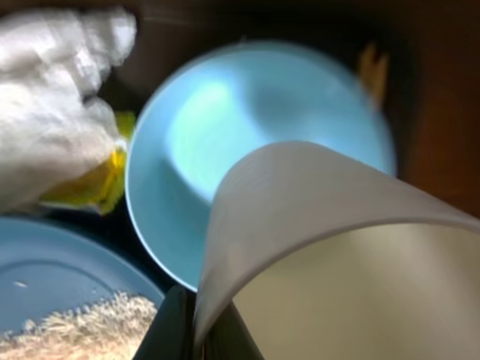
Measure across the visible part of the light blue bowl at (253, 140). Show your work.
Actual size ≈ 11.9 cm
Opposite edges: (130, 212), (357, 81)
Size in pixels = √((357 - 130)² + (212 - 81)²) = 262 px
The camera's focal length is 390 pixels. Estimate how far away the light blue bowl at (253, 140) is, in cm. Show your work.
Distance from the camera = focal length · actual size / size in pixels = 390 · 11.9 / 262 = 17.7 cm
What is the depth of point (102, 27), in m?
0.20
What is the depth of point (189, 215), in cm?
20.0
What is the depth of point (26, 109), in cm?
19.3
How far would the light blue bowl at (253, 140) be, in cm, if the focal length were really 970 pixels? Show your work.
Distance from the camera = focal length · actual size / size in pixels = 970 · 11.9 / 262 = 44.1 cm
